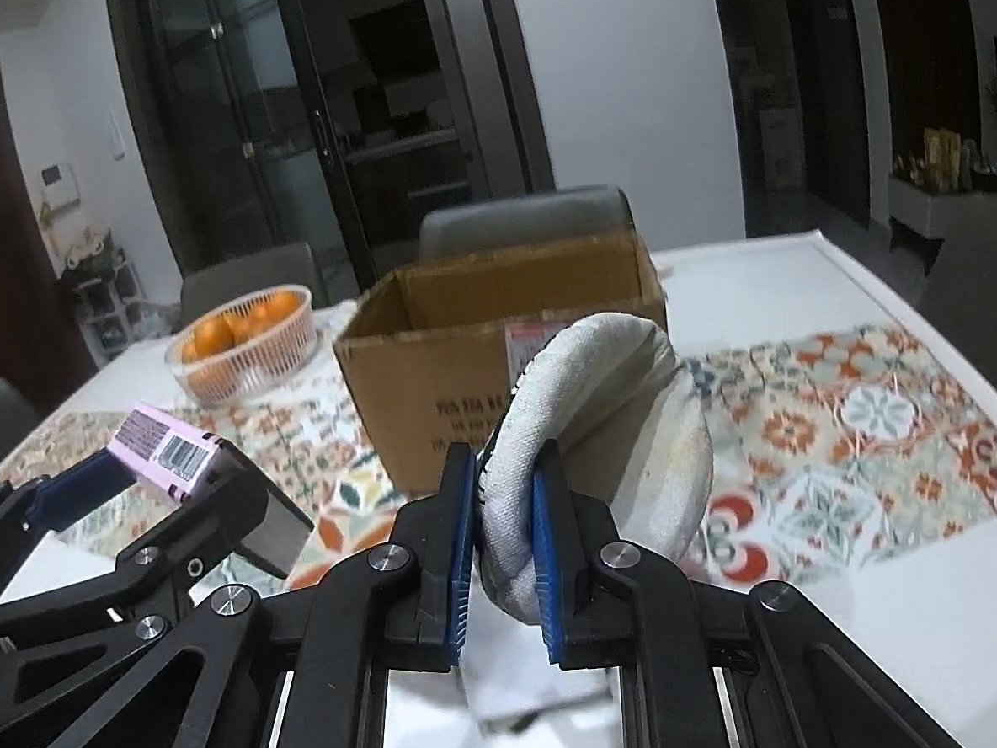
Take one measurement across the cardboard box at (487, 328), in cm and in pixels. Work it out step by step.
Real size ≈ 26.1 cm
Edge pixels: (361, 417), (623, 232)
Size in pixels = √((623 - 361)² + (417 - 232)²) = 321 px
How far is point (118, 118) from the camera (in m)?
1.573
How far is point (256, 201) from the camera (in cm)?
181.3
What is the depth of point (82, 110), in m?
1.559
